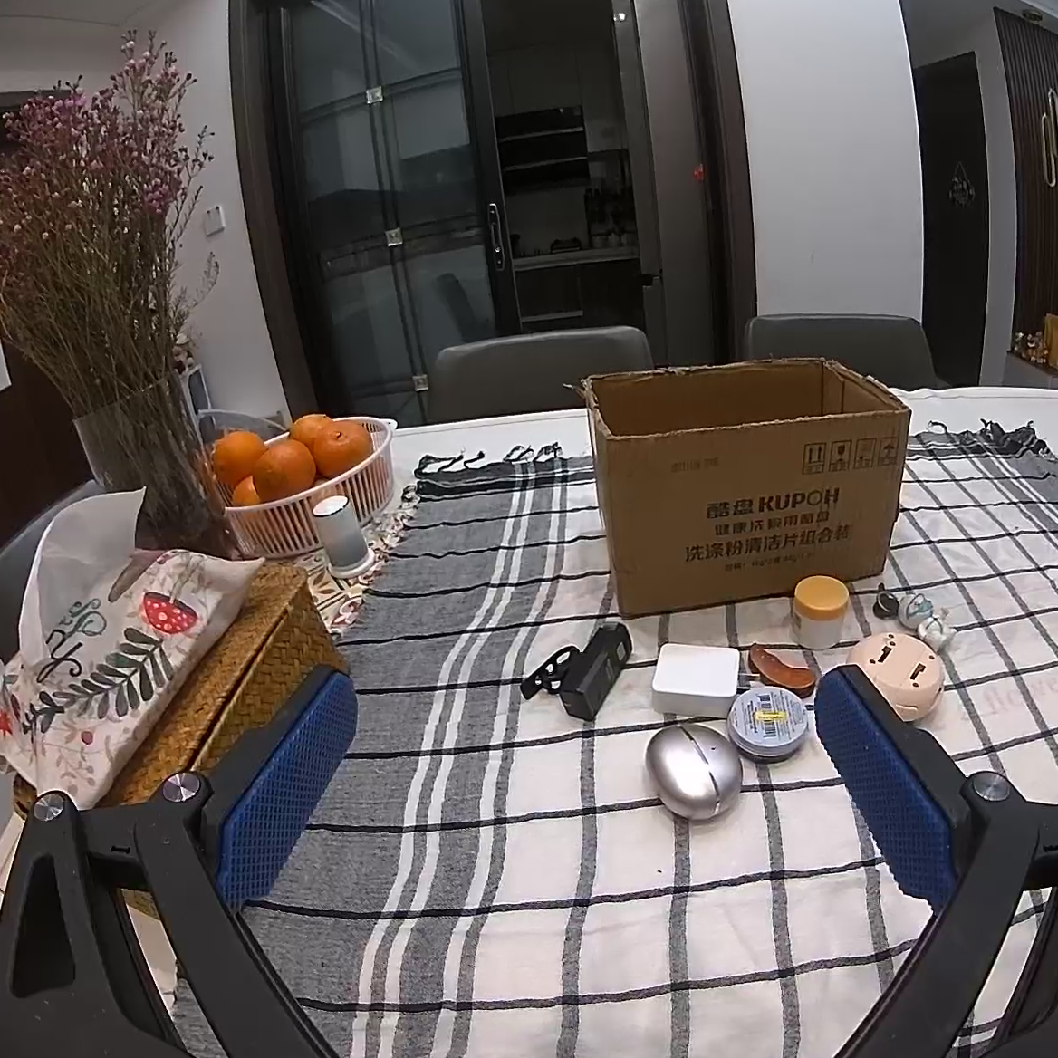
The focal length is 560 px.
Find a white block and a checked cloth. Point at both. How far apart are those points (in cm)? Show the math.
White block: at (694, 680), depth: about 33.6 cm
Checked cloth: at (502, 803), depth: about 29.4 cm
Offset in the image plane: about 13.4 cm
Depth offset = 33.6 - 29.4 = 4.2 cm
Distance = sqrt(offset in the image plane^2 + depth offset^2) = sqrt(13.4^2 + 4.2^2) = 14.0 cm
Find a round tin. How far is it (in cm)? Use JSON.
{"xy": [766, 718], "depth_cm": 30.5}
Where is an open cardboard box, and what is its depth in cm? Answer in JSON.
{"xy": [751, 485], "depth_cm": 37.2}
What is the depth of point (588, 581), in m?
0.475
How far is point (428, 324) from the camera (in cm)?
170.0
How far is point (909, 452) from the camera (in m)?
0.619
